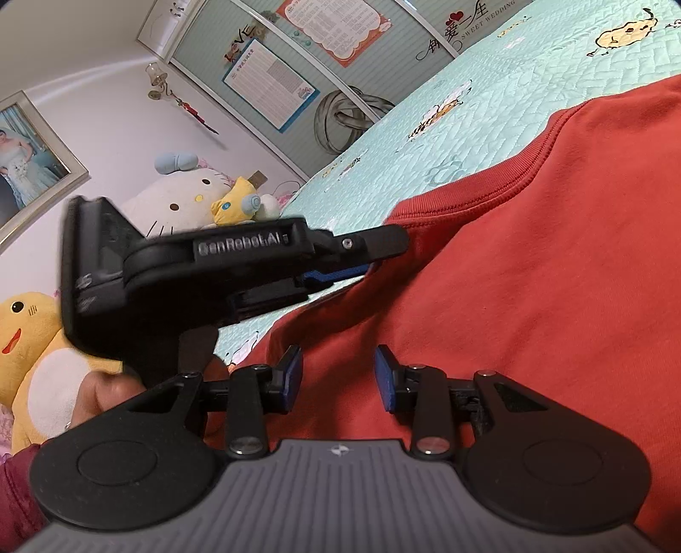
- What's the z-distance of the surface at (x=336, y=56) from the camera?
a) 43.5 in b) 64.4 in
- b
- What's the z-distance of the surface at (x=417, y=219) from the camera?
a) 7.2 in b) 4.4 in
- a
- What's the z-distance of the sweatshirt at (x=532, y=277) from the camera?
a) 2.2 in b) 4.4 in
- b
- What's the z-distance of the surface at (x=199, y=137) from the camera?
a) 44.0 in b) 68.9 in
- b
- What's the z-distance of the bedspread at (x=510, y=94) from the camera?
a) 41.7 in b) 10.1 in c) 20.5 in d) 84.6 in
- b
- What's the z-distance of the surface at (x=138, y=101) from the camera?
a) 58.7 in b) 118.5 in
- a
